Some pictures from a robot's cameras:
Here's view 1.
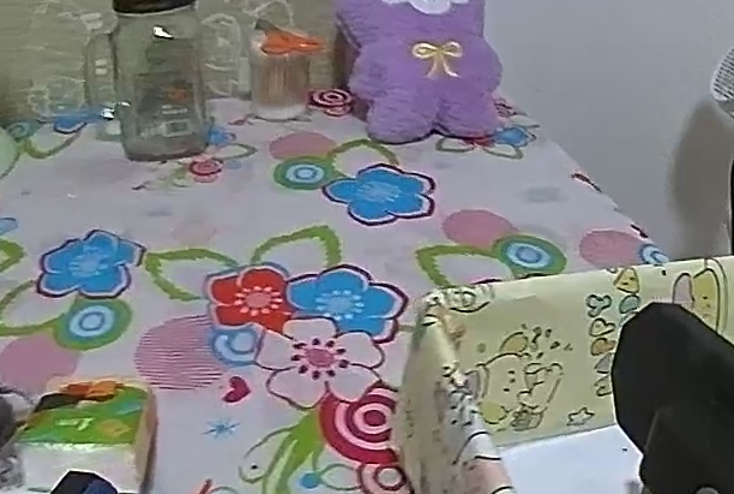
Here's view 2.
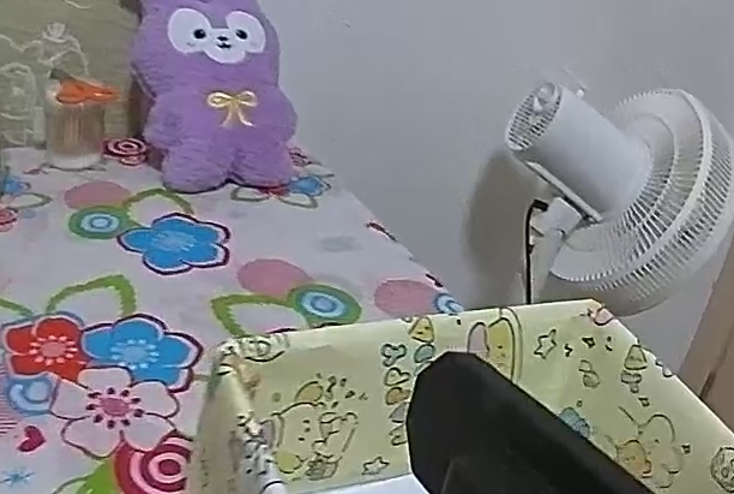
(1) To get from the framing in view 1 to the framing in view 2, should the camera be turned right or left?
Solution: right
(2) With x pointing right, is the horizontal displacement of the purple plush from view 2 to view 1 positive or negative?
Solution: positive
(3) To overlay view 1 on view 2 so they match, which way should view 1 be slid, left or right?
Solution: left
